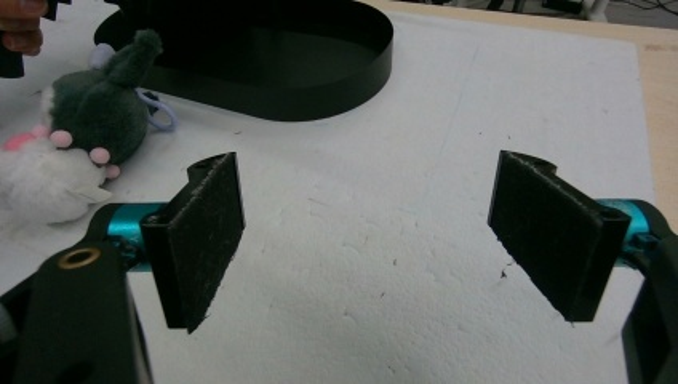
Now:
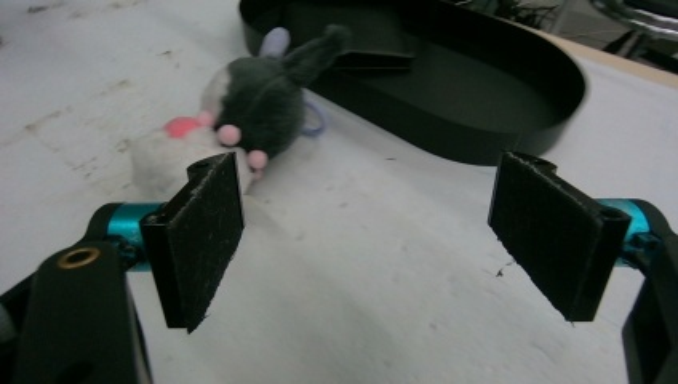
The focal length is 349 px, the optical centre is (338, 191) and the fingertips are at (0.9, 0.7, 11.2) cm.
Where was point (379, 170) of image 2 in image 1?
[228, 144]
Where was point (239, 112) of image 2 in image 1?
[67, 119]
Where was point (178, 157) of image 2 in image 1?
[12, 165]
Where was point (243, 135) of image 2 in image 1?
[75, 136]
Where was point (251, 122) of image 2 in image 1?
[82, 124]
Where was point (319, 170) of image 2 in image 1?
[175, 157]
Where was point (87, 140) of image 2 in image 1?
out of view
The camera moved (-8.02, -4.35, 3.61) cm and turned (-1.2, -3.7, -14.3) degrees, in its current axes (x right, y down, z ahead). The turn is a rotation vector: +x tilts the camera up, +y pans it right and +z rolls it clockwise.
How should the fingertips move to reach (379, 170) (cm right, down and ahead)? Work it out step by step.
In image 1: (228, 144)
Lens distortion: small
Corrected for the turn = (228, 144) rotated by (1.2, 3.7, 14.3) degrees = (267, 115)
Parallax in x = 267 - 379 = -112 px
Pixels from centre = 267 - 338 = -71 px
Depth = (focal length * move right - pixels from centre * move ahead) / parallax = (349 * (-8.02) - (-71) * 3.61) / (-112) = (-2798.98 - (-256.31)) / (-112) = -2542.67 / (-112) = 22.7 cm
Right of the camera = (x - centre x) * depth / focal length = (379 - 338) * 22.7 / 349 = 2.7 cm
Down from the camera = (y - centre y) * depth / focal length = (170 - 191) * 22.7 / 349 = -1.4 cm
Offset = (right, down, depth) - fingertips = (2.7, -1.4, 22.7) - (0.9, 0.7, 11.2) = (1.8, -2.1, 11.5) cm
Between the fingers? no
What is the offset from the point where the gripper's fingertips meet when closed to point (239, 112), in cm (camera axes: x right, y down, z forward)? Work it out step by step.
In image 1: (67, 119)
Lens distortion: small
Corrected for the turn = (67, 119) rotated by (1.2, 3.7, 14.3) degrees = (125, 55)
Parallax in x = 125 - 239 = -114 px
Pixels from centre = 125 - 338 = -213 px
Depth = (focal length * move right - pixels from centre * move ahead) / parallax = (349 * (-8.02) - (-213) * 3.61) / (-114) = (-2798.98 - (-768.93)) / (-114) = -2030.05 / (-114) = 17.8 cm
Right of the camera = (x - centre x) * depth / focal length = (239 - 338) * 17.8 / 349 = -5.0 cm
Down from the camera = (y - centre y) * depth / focal length = (112 - 191) * 17.8 / 349 = -4.0 cm
Offset = (right, down, depth) - fingertips = (-5.0, -4.0, 17.8) - (0.9, 0.7, 11.2) = (-5.9, -4.7, 6.6) cm
Between the fingers? no
